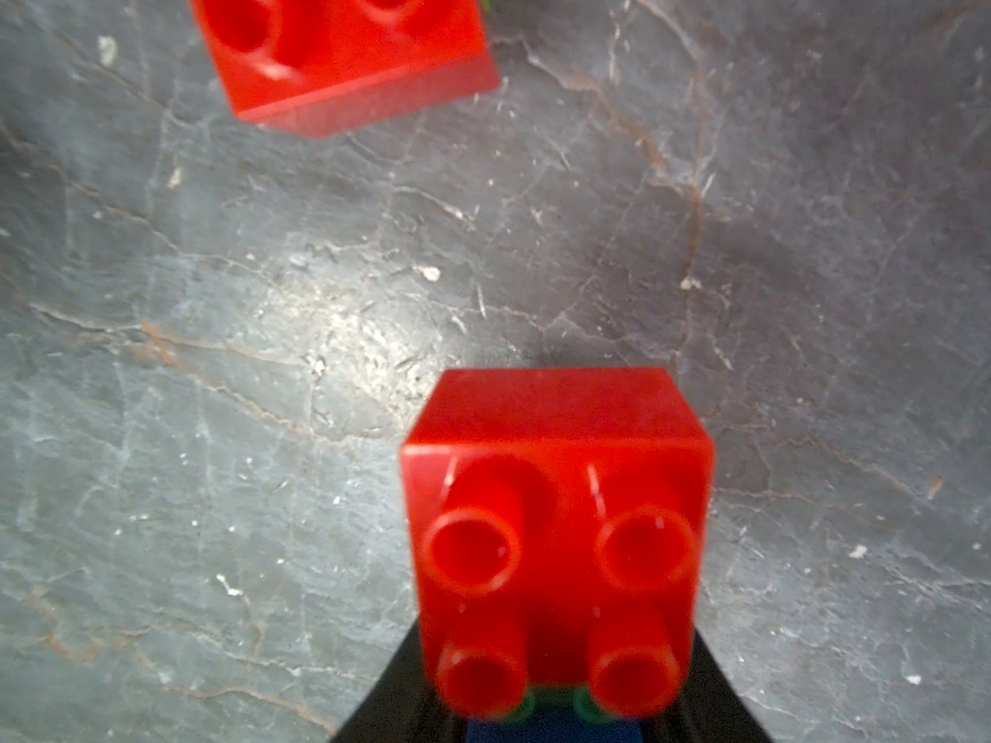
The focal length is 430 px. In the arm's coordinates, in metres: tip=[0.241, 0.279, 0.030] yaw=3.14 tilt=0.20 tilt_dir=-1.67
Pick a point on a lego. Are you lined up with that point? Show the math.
Lego: pixel (334, 51)
Spot straight below the gripper: (550, 529)
Offset right in the image ≈ -0.026 m
Offset up in the image ≈ 0.092 m
Image right, in the arm's axes = (cos(yaw), sin(yaw)) = (cos(3.14), sin(3.14)) = (-1.000, 0.002)
Image up, in the arm's axes = (-sin(yaw), cos(yaw)) = (-0.002, -1.000)
Move = offset right × image right + offset up × image up = -0.026 × (-1.000, 0.002) + 0.092 × (-0.002, -1.000) = (0.026, -0.092) m
Target = tip + move = (0.241, 0.279) + (0.026, -0.092) = (0.267, 0.187) m
Distance to move = √(0.026² + (-0.092)²) = 0.096 m
Lined up (within 0.02 m)? 0.096 ≥ 0.02, so no
